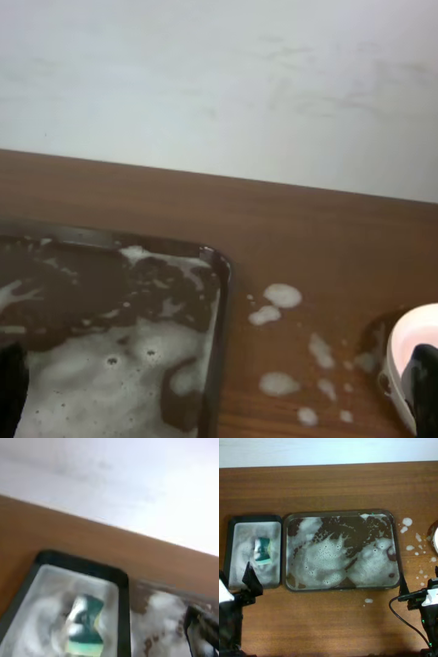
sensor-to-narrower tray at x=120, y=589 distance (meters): 0.41
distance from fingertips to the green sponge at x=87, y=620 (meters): 0.22
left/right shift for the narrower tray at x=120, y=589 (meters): 0.06 to the right
